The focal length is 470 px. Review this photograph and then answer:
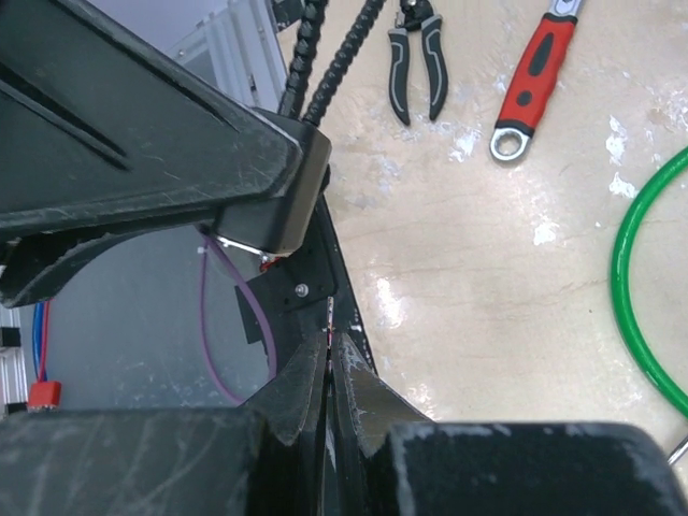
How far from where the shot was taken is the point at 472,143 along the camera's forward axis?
433 millimetres

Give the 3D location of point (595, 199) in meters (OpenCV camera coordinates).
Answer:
(0.205, -0.048, 0.384)

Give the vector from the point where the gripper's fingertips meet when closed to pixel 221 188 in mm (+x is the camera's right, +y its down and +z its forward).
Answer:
(-22, -43, -49)

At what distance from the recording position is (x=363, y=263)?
1.514ft

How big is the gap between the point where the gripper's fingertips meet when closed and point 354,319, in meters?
0.31

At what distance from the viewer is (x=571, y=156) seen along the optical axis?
39.7 cm

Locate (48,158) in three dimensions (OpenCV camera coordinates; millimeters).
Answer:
(-66, -22, 102)

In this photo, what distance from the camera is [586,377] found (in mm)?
367

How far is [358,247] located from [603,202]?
0.713ft

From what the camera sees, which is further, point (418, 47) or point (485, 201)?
point (418, 47)

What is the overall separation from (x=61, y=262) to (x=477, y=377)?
0.34 m

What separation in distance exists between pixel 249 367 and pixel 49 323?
34.2cm

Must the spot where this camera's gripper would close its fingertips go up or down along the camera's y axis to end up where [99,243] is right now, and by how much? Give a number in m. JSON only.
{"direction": "up", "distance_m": 0.033}

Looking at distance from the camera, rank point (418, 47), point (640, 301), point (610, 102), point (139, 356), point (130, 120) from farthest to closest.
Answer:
1. point (139, 356)
2. point (418, 47)
3. point (610, 102)
4. point (640, 301)
5. point (130, 120)

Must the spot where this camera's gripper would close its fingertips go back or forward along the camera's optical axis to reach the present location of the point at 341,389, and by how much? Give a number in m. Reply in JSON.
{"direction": "back", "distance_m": 0.054}

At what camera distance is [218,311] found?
0.52 metres

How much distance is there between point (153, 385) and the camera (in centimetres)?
54.0

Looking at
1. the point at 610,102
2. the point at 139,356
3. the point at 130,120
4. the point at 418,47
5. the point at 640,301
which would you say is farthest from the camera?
the point at 139,356

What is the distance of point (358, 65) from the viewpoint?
1.628 feet

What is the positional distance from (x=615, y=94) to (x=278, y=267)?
0.34 metres

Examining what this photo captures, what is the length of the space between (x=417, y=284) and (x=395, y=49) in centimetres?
23.6

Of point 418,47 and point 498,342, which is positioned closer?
point 498,342

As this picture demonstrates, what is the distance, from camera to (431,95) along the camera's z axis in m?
0.45

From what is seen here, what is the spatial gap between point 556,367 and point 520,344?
32mm

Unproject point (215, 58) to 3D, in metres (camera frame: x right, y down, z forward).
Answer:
(-0.161, -0.249, 0.582)

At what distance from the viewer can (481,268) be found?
0.41 metres

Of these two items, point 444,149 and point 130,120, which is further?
point 444,149
